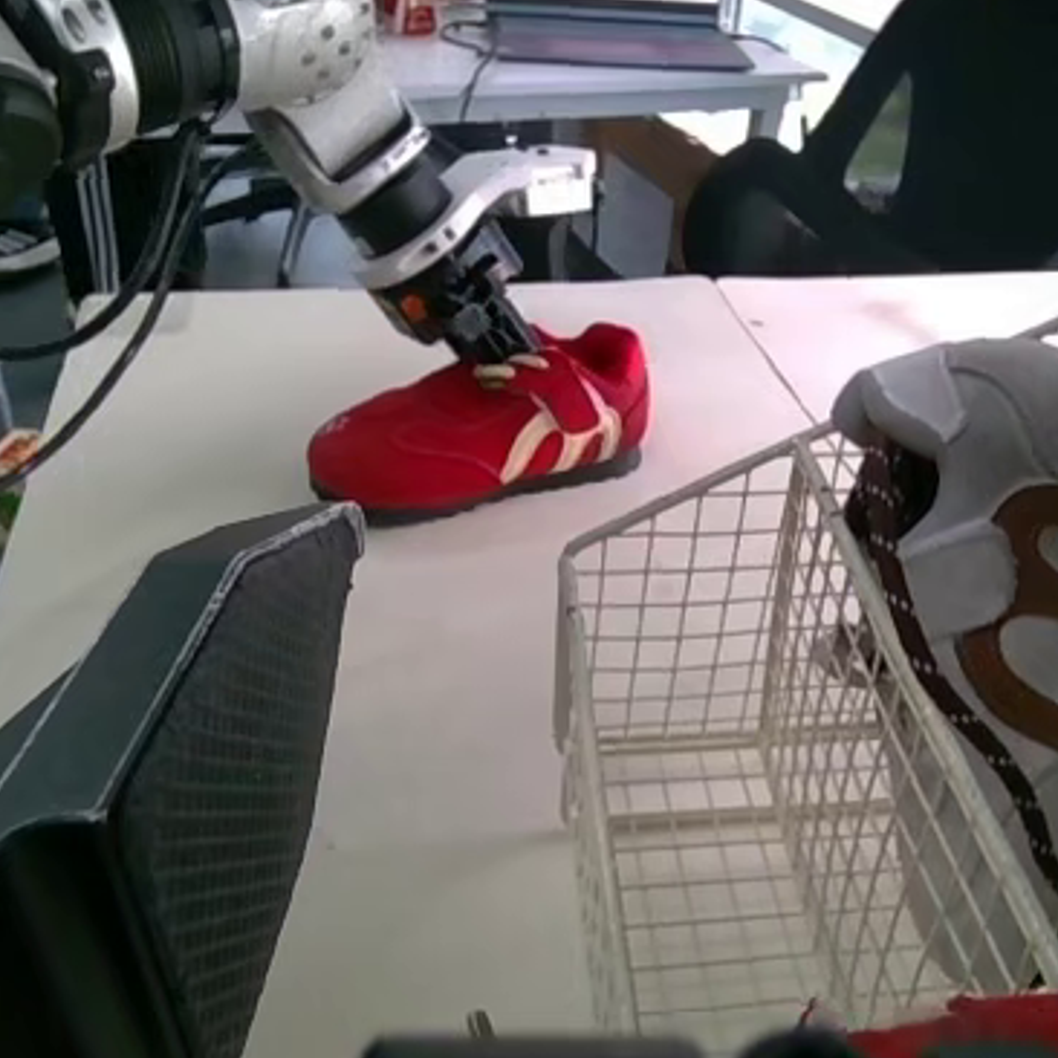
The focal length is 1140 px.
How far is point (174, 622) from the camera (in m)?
0.071
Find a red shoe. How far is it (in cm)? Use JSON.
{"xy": [556, 417], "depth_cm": 52.1}
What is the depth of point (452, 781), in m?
0.387
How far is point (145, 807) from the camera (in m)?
0.062
